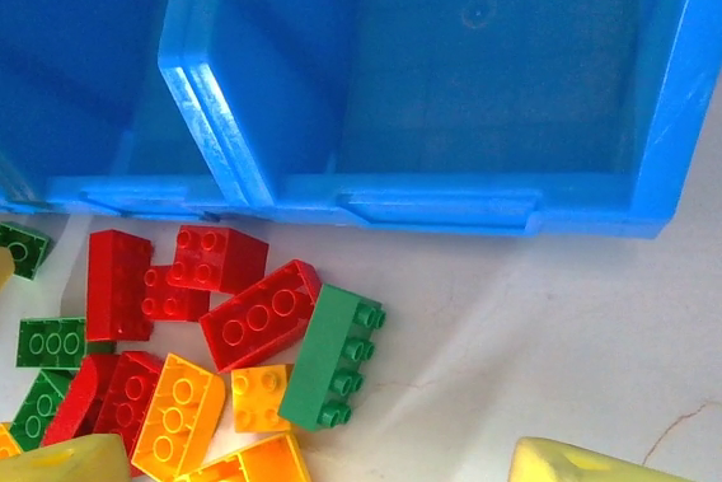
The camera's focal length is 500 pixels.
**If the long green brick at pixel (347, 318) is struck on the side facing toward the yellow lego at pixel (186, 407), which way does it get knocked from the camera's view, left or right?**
Right

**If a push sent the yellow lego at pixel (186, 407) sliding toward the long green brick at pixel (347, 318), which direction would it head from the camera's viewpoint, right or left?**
Right

